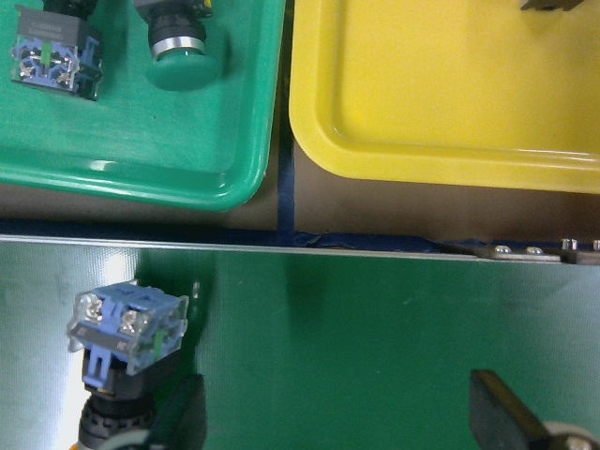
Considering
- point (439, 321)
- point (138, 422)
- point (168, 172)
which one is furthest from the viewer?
point (168, 172)

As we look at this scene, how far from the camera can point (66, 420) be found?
0.650 ft

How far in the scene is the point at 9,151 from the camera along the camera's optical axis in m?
0.251

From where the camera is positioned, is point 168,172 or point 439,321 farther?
point 168,172

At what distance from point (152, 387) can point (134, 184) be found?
0.361 ft

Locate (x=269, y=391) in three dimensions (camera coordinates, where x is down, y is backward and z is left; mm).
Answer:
(75, -196, 15)

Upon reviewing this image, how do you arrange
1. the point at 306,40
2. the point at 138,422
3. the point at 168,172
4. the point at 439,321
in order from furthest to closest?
the point at 168,172
the point at 306,40
the point at 439,321
the point at 138,422

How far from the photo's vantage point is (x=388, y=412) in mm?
196

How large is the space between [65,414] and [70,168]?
12.7 cm

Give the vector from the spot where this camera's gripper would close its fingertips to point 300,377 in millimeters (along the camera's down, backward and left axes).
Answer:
(11, -36, 12)

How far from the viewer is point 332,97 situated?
0.250m

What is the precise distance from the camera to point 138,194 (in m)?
0.232

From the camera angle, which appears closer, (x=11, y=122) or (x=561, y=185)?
(x=561, y=185)

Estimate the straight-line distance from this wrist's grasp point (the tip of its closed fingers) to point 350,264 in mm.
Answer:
52

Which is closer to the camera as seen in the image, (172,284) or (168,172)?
(172,284)

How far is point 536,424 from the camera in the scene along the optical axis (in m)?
0.110

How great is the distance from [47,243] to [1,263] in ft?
0.079

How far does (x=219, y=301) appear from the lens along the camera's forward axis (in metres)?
0.194

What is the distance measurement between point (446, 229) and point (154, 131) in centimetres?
18.2

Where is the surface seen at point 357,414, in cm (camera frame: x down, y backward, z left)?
(8.6, -19.6, -2.5)

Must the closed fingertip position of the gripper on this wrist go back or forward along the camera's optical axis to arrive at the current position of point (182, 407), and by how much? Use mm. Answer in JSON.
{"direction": "back", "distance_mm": 37}

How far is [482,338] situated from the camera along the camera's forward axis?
0.194 m

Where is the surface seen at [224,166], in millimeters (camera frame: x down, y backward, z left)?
(-34, -254, 45)

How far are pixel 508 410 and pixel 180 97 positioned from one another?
224mm

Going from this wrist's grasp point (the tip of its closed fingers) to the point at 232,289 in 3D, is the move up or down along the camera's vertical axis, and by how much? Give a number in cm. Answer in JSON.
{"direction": "up", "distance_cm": 2.9}

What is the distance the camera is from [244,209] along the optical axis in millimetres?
259

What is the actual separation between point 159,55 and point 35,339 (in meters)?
0.150
